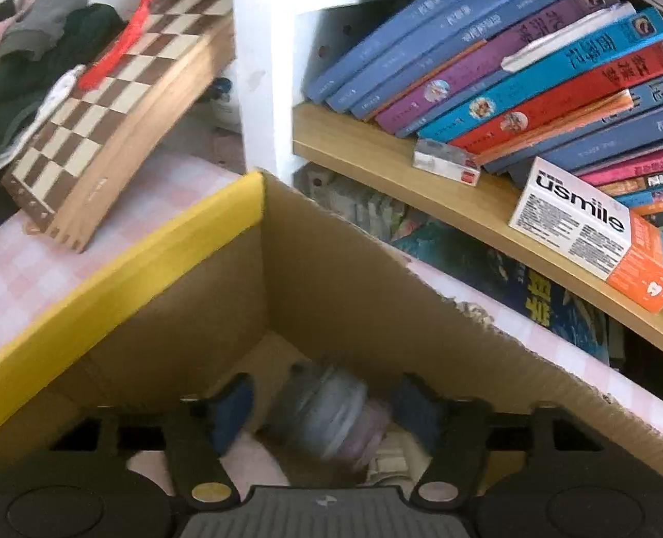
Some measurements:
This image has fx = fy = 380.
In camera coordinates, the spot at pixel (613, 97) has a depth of 18.1 centimeters.
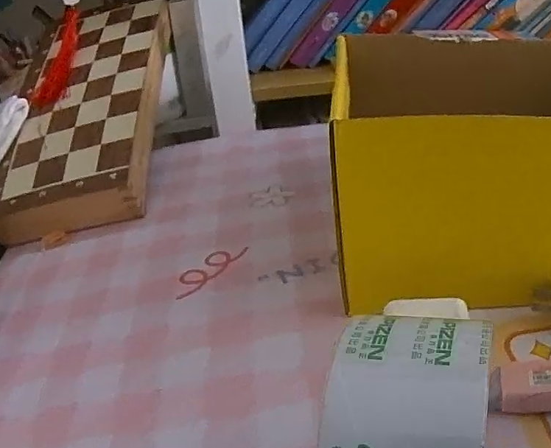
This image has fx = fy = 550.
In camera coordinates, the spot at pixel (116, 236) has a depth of 42.1 centimeters.
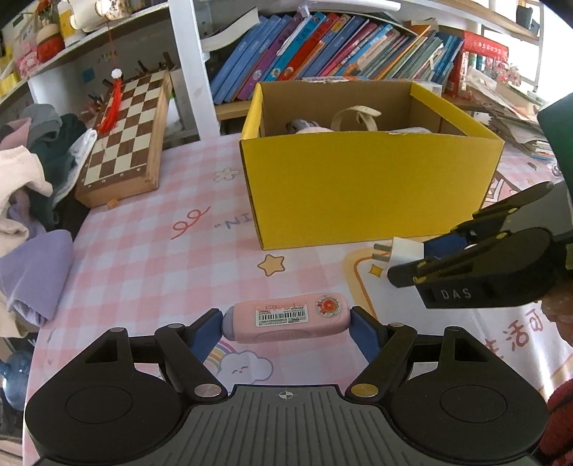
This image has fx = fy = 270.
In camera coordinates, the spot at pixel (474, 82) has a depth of 44.2 centimeters.
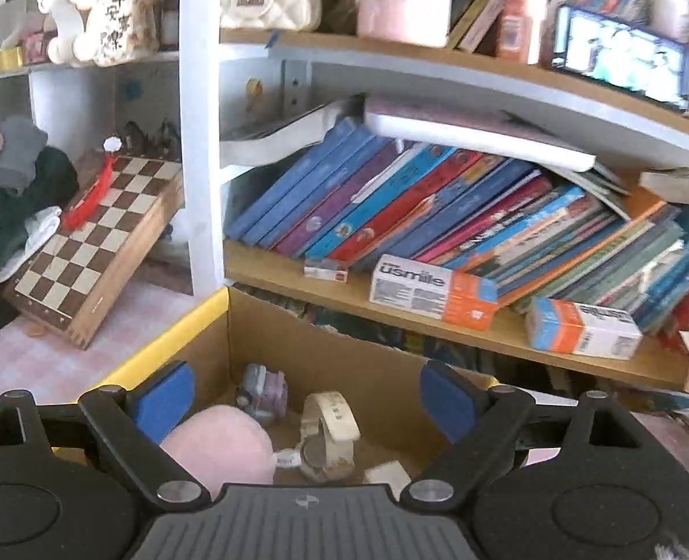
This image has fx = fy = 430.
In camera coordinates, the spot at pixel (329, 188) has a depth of 50.1 centimeters.
